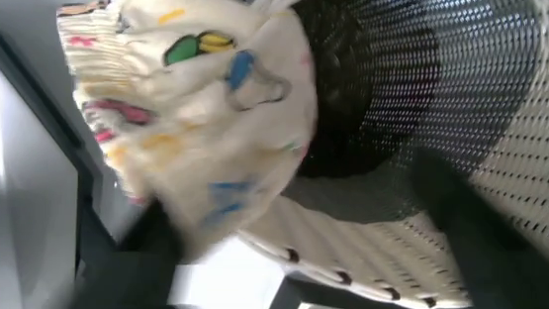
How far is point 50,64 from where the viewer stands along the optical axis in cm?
47.5

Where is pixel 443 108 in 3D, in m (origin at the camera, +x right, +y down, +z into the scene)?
(0.278, -0.076, 0.514)

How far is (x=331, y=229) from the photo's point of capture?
0.288 m

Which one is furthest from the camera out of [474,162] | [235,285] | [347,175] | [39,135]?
[235,285]

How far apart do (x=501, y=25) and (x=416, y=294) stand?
415mm

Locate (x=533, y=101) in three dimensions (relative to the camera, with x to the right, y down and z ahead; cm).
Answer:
(34.4, -7.0, 40.8)

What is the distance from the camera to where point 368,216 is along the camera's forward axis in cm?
36.6

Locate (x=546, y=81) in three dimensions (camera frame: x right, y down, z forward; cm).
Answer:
(36.0, -9.6, 40.6)

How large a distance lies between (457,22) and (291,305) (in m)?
0.612

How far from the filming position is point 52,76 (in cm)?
48.0

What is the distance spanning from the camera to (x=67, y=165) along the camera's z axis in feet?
1.049

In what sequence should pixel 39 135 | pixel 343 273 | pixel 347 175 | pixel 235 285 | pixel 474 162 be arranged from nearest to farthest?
pixel 343 273 → pixel 39 135 → pixel 474 162 → pixel 347 175 → pixel 235 285

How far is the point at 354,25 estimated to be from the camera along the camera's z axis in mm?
609

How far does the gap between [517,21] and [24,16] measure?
0.676m

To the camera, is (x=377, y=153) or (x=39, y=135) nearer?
(x=39, y=135)

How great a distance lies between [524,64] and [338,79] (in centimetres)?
30.3

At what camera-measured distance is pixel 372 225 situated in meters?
0.340

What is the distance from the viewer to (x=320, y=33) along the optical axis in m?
0.605

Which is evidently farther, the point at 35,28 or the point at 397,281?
the point at 35,28

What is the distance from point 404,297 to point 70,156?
0.324 m

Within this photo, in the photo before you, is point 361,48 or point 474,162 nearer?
point 474,162

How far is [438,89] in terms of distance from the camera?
53.9 centimetres

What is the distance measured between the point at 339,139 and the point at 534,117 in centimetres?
32.8
